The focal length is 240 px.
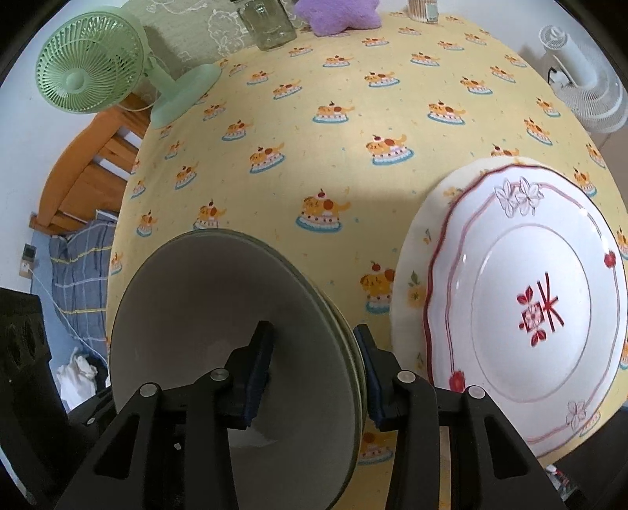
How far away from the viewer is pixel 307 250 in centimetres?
18.1

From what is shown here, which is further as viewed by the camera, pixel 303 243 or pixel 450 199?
pixel 303 243

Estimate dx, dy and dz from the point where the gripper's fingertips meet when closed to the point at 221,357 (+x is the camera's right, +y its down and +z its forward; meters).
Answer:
(-0.053, 0.015, -0.003)

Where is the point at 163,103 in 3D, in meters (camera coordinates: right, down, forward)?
(-0.286, -0.319, 0.317)

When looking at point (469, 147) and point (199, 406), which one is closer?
point (199, 406)

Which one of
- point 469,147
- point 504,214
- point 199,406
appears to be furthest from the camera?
point 469,147

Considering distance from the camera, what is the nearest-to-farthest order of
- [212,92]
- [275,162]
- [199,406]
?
[199,406]
[275,162]
[212,92]

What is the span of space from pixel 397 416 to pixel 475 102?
0.929ft

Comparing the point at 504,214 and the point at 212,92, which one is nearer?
the point at 504,214

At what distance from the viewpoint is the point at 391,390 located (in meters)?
0.071

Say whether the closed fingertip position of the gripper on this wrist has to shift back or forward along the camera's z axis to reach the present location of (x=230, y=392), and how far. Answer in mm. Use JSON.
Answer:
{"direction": "back", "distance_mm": 58}

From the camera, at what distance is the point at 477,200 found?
0.343 ft

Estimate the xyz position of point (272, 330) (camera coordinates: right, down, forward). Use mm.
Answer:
(-18, 28, 108)

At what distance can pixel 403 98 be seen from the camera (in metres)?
0.189

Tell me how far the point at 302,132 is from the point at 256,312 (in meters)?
0.185

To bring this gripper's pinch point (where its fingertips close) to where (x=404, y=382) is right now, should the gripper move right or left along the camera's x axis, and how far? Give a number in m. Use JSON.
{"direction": "right", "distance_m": 0.030}

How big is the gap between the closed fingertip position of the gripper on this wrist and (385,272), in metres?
0.067

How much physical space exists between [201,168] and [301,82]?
16.4 cm

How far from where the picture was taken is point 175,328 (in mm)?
117

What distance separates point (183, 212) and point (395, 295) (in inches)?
9.15

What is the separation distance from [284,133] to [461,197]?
0.183 m

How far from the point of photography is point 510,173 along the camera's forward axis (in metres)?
0.099

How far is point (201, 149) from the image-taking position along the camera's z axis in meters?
0.255

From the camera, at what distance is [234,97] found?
26.8cm

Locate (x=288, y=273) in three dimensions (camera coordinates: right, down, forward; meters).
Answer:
(-0.007, 0.001, 0.074)

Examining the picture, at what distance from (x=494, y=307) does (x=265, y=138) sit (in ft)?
0.816

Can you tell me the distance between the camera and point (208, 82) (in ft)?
0.992
